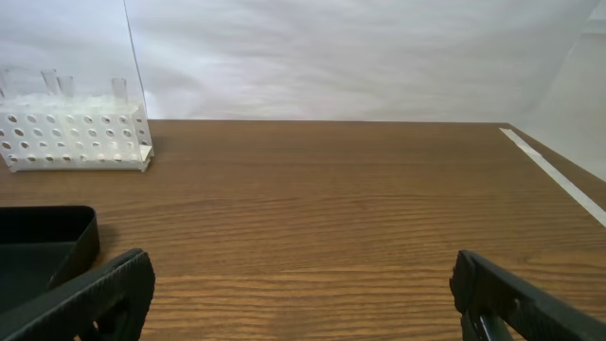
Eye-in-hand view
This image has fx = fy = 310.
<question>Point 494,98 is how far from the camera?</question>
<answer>66.1 centimeters from the camera.</answer>
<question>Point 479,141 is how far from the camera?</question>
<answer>60.9 centimeters from the camera.</answer>
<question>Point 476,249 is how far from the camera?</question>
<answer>35.5 centimeters from the camera.</answer>
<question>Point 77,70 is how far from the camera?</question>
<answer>53.9 centimeters from the camera.</answer>
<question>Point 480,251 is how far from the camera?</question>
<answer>35.4 centimeters from the camera.</answer>
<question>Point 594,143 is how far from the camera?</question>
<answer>55.4 centimeters from the camera.</answer>
